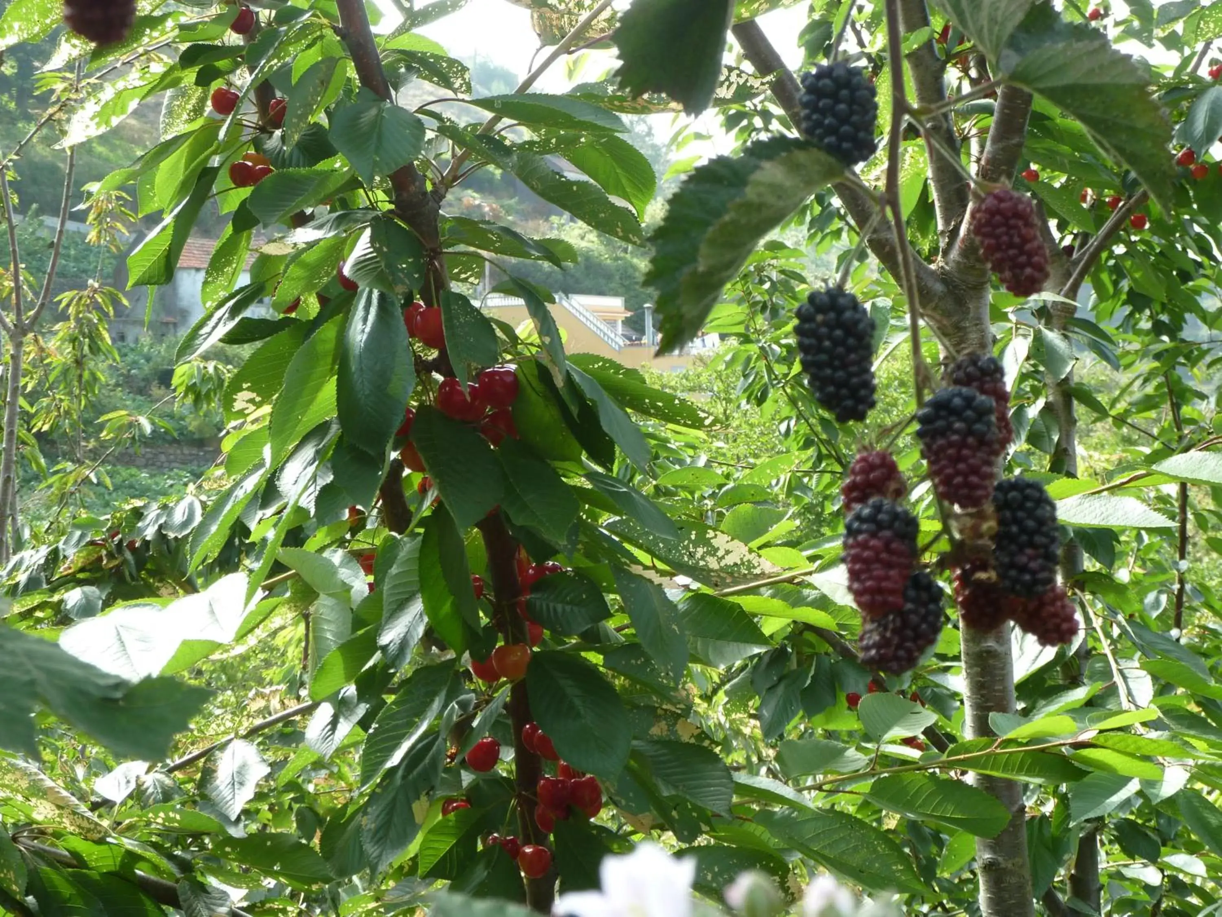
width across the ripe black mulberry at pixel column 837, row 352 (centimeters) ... 1.7
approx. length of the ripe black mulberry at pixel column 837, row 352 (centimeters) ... 3.1
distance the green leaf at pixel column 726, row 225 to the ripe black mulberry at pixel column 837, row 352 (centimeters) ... 4.0
